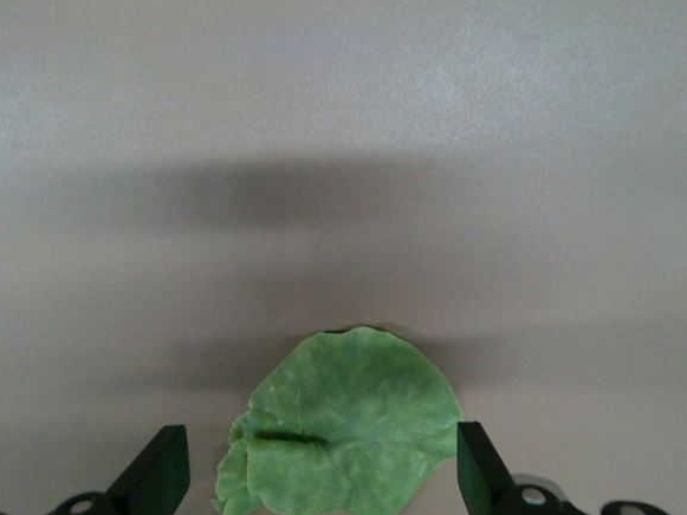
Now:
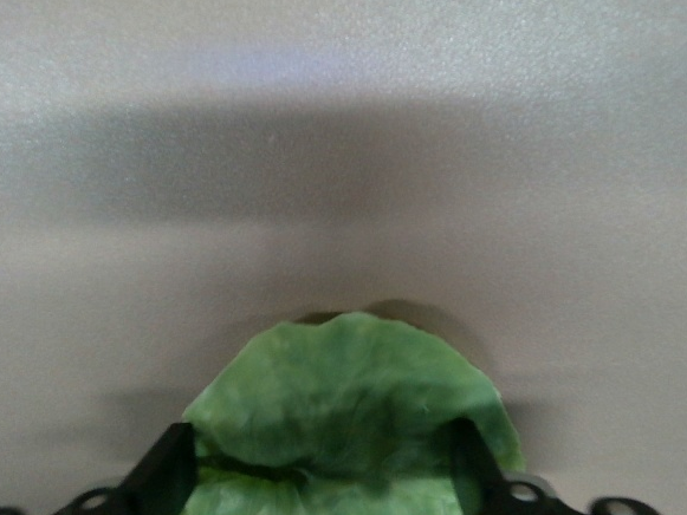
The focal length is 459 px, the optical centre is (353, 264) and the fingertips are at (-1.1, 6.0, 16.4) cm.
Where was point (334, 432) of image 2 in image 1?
[348, 407]
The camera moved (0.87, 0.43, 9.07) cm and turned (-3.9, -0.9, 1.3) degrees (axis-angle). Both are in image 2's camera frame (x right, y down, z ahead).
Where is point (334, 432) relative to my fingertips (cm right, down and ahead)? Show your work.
Match in image 1: (348, 407)
Lens distortion: small
Without the rotation = (348, 407) rotated by (3.9, 0.9, -1.3) degrees = (358, 373)
Disparity in y = 373 − 432 = -59 px
Pixels from centre = 373 − 264 = 109 px
Depth = (focal length × move down − pixels from centre × move ahead) ÷ disparity = (459 × 0.43 − 109 × 9.07) ÷ (-59) = (197.37 − 988.63) ÷ (-59) = -791.26 ÷ (-59) = 13.4 cm
Right of the camera = (x − centre x) × depth ÷ focal length = (334 − 353) × 13.4 ÷ 459 = -0.6 cm
Down from the camera = (y − centre y) × depth ÷ focal length = (432 − 264) × 13.4 ÷ 459 = 4.9 cm
From the fingertips = (right, down, depth) − fingertips = (-0.6, 4.9, 13.4) − (-1.1, 6.0, 16.4) = (0.5, -1.1, -3.0) cm
Between the fingers? maybe
